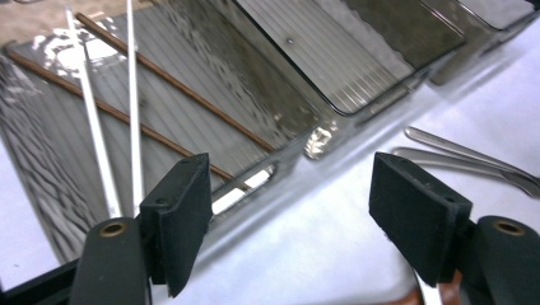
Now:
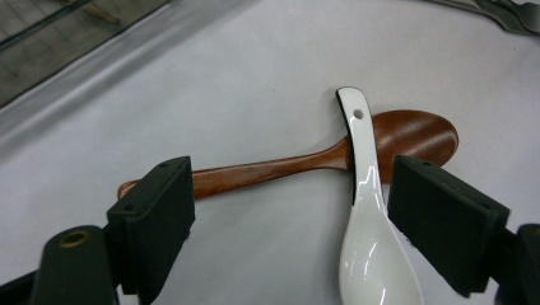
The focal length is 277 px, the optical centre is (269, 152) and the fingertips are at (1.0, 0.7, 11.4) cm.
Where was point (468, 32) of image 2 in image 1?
[499, 196]
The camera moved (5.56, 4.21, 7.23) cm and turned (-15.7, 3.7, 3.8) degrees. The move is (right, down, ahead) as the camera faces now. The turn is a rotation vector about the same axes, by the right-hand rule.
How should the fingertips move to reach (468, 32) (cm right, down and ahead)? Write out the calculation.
Match in image 1: (499, 196)
Lens distortion: small
With the camera's turn undone = (499, 196) rotated by (15.7, -3.7, -3.8) degrees = (470, 105)
Disparity in y = 105 - 32 = 73 px
Pixels from centre = 105 - 152 = -47 px
Depth = (focal length * move down - pixels from centre * move ahead) / disparity = (277 * 4.21 - (-47) * 7.23) / 73 = (1166.17 - (-339.81)) / 73 = 1505.98 / 73 = 20.6 cm
Right of the camera ~ 14.9 cm
Down from the camera ~ -9.1 cm
From the fingertips = (right, down, depth) - fingertips = (14.9, -9.1, 20.6) - (1.0, 0.7, 11.4) = (13.9, -9.8, 9.2) cm
Between the fingers? no
